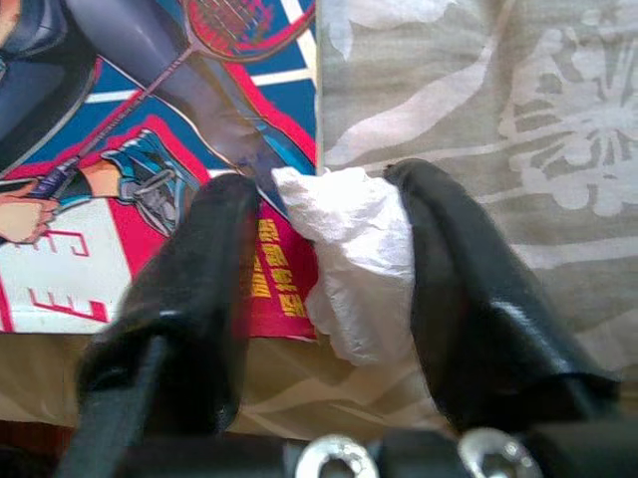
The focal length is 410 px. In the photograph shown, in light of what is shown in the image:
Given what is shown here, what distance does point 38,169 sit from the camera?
11.4 centimetres

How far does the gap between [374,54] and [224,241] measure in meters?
0.071

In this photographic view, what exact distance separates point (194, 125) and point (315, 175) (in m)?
0.037

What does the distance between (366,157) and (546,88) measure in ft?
0.161

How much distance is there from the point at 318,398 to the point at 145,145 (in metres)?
0.090

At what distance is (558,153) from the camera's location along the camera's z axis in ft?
0.334

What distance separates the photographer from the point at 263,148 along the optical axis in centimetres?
10.7

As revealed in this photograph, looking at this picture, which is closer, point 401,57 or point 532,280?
point 532,280

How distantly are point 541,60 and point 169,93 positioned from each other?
99 millimetres

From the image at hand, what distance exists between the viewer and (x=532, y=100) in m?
0.103

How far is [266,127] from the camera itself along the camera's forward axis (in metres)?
0.107

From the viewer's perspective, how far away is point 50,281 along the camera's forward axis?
0.113 meters

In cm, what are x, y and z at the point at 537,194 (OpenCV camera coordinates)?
(5.7, -1.0, 10.2)

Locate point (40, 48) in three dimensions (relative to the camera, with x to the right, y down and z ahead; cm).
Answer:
(-7.9, -5.3, 11.3)

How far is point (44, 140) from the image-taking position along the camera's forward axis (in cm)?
11.4

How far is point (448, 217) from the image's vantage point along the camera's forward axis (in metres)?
0.071

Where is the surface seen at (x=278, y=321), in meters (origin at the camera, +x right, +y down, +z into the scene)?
(-0.010, 0.022, 0.102)

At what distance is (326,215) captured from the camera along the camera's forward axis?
0.274ft

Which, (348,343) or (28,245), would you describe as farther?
(28,245)

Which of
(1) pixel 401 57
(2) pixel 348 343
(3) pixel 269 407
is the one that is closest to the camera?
(2) pixel 348 343

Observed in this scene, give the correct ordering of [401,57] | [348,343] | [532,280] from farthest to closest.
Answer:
[401,57] → [348,343] → [532,280]
